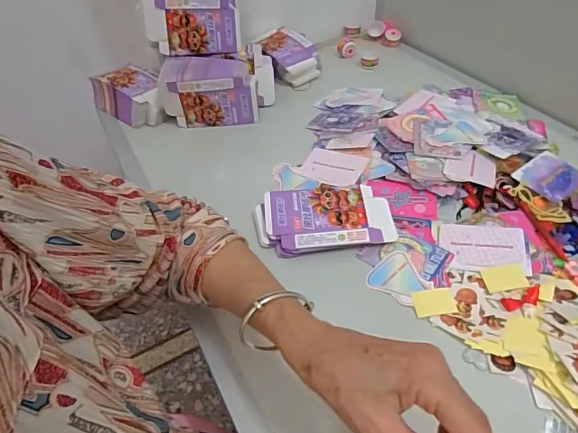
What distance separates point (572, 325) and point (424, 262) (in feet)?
0.478

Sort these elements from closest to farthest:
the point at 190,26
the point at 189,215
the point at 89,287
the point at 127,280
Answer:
the point at 89,287, the point at 127,280, the point at 189,215, the point at 190,26

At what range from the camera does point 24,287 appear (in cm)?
22.8

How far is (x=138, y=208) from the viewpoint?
1.071 ft

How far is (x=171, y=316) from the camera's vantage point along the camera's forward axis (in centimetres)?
117.9

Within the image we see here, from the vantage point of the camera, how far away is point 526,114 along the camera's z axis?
69.2 cm

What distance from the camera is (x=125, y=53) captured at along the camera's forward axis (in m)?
0.918

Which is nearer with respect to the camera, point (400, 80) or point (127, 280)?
point (127, 280)

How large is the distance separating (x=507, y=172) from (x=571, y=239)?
4.77 inches

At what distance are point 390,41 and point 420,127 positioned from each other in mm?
364

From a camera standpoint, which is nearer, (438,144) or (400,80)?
(438,144)

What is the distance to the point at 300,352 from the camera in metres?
0.260

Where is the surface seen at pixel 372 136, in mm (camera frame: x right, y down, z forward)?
(122, -117, 611)

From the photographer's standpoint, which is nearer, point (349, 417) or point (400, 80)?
point (349, 417)

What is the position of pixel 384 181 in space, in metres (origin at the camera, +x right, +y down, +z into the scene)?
(0.126, -0.047, 0.553)

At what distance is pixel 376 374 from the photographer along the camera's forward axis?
9.43 inches

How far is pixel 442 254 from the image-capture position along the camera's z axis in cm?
47.2

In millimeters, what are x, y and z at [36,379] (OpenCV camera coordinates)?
(-131, 84, 216)

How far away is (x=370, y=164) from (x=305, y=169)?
0.091 m

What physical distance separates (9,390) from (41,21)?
91.6 centimetres

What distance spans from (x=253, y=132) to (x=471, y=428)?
1.865ft

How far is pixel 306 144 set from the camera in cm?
69.9

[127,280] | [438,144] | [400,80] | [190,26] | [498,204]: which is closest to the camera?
[127,280]
